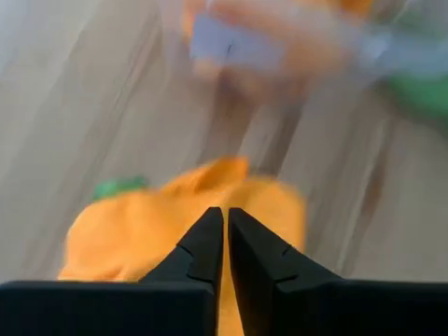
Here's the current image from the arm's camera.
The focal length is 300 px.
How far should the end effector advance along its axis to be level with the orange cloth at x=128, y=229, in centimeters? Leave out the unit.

9.6

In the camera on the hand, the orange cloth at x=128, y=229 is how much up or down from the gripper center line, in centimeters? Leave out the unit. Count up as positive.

-6.0

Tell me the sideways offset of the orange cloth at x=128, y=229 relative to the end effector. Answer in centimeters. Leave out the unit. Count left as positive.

+6.3

